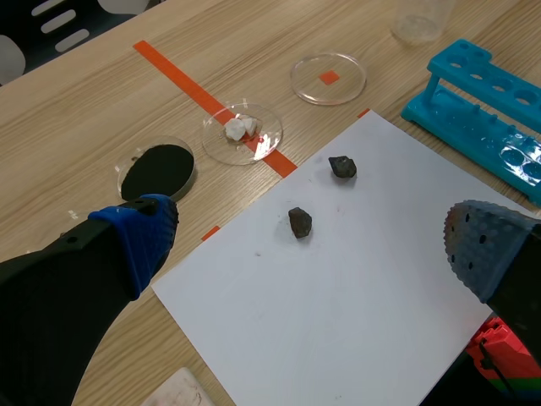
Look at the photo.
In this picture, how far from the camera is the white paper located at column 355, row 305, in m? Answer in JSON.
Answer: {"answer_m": 0.323}
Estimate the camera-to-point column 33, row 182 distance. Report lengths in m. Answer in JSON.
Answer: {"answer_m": 0.424}
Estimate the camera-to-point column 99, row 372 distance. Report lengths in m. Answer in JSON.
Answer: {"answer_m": 0.312}
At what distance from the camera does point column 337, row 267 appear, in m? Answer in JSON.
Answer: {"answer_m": 0.343}
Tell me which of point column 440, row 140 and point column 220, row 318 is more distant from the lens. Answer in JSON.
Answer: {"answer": "point column 440, row 140"}
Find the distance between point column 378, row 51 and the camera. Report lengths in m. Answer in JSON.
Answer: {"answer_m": 0.502}
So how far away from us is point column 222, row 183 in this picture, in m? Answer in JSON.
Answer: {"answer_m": 0.405}
